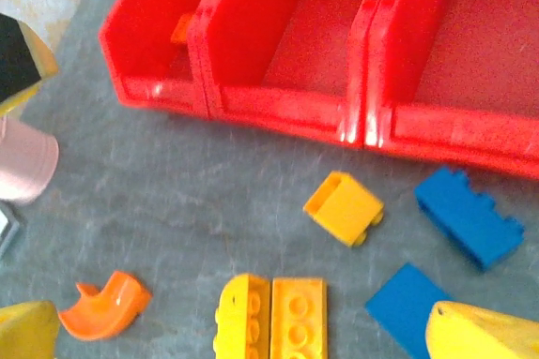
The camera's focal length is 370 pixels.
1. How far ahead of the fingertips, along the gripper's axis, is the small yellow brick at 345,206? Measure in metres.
It's 0.115 metres.
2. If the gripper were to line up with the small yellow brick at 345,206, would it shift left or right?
Going by the photo, right.
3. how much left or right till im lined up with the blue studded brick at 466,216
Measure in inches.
Best guess: 4.2 inches to the right.
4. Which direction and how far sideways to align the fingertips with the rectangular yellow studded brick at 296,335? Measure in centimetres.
3.1 centimetres to the right to line up with the rectangular yellow studded brick at 296,335.
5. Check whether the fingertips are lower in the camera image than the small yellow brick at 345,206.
Yes.
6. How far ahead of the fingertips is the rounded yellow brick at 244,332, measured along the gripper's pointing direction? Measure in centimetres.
8.1 centimetres more.
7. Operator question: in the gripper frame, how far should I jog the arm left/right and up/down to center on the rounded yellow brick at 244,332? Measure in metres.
In the gripper's frame, pointing the fingers straight at the rounded yellow brick at 244,332 calls for a shift of 0.001 metres to the right and 0.096 metres down.
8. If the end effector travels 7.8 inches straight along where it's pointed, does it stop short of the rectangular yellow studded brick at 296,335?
No.
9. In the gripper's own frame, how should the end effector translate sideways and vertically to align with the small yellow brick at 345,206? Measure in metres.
The alignment correction needed for the small yellow brick at 345,206 in the tool frame is 0.059 metres to the right and 0.033 metres down.
